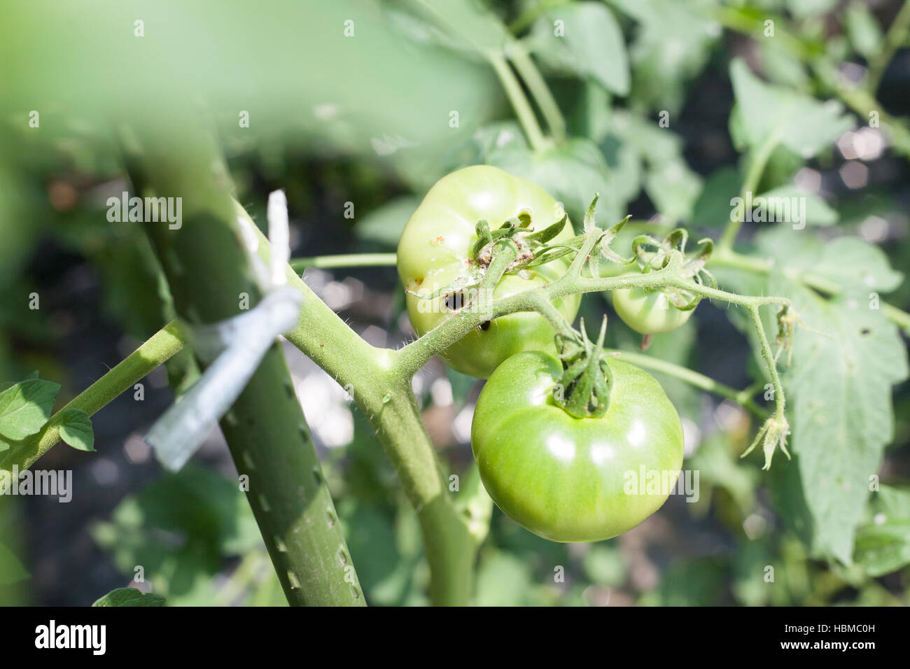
distance camera pixel (555, 178)
(Unit: inches) Answer in JSON. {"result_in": 14.9}
What's the distance to the small green leaflet @ (130, 598) from the camera position? (Unit: inches) Answer in JSON. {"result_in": 10.6}
In three-dimensional space, how far apart are pixel (388, 359) and the small green leaflet @ (130, 598)? (Unit: inches) Answer in JSON. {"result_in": 4.5}
Distance from camera: which is greater, the tomato fruit cluster @ (528, 373) or pixel (114, 65)? Answer in JSON. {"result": "tomato fruit cluster @ (528, 373)"}
depth from camera for the green tomato @ (574, 451)
(Unit: inches) Answer in JSON. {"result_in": 9.9}
Depth to pixel (388, 359), please. (Unit: inches) Answer in JSON. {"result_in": 10.3}
How far away does the tomato calyx @ (500, 256) sit from the point where this was shot? (Unit: inches) Answer in JSON. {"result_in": 9.9}
